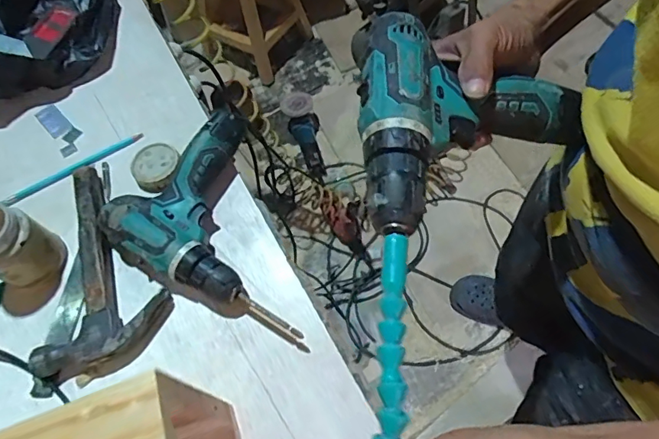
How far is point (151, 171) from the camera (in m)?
0.58
